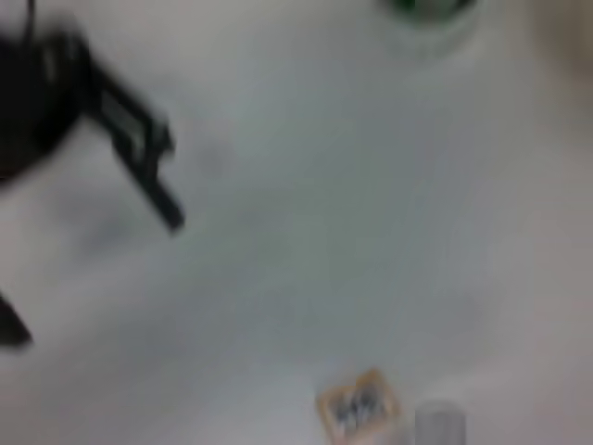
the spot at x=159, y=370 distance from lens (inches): 10.6
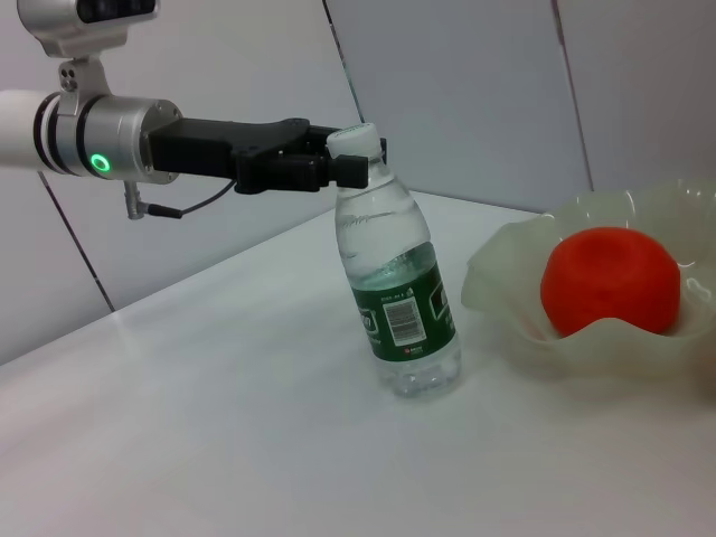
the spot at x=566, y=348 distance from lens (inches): 15.9
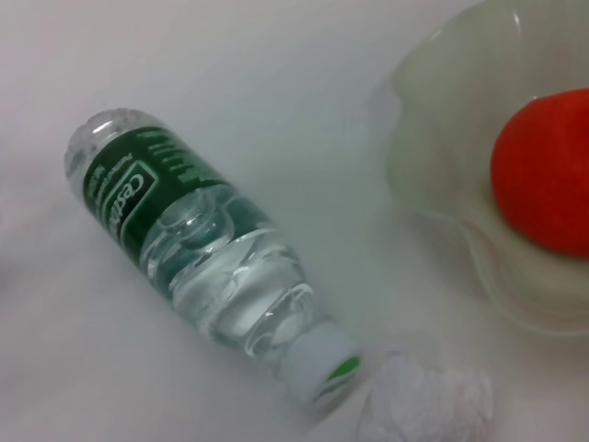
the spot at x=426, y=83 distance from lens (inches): 11.0
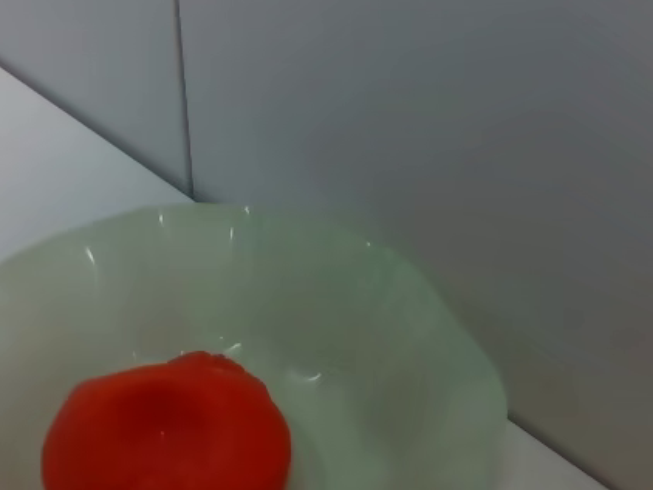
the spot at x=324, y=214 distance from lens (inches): 16.8
